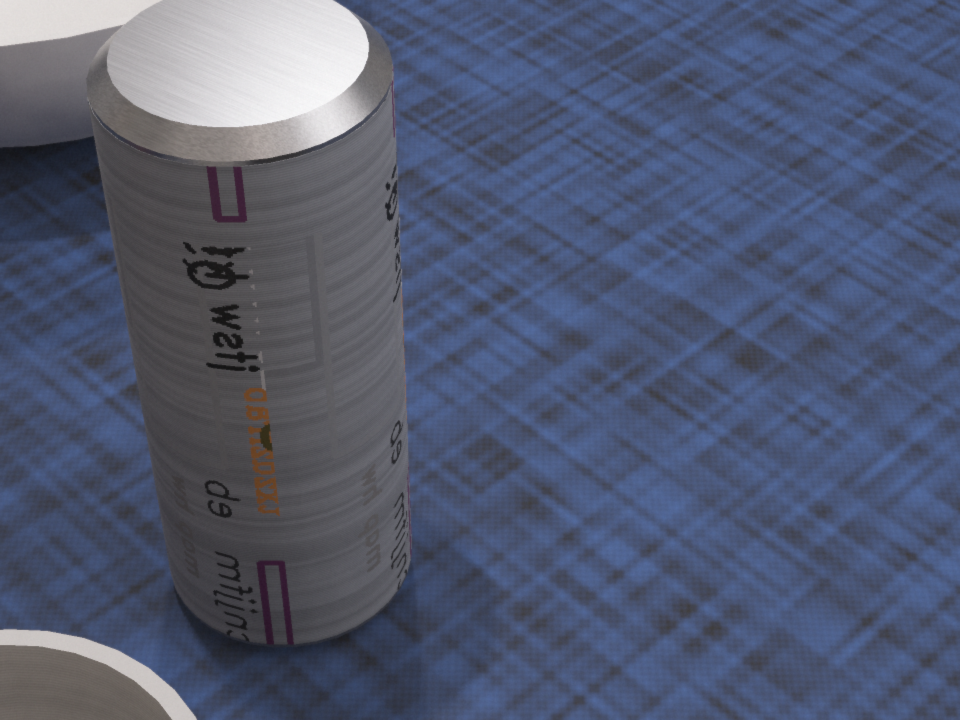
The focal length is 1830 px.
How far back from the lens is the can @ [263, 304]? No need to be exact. Around 320 mm
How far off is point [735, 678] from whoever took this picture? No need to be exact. Around 383 mm
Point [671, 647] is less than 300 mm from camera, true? No
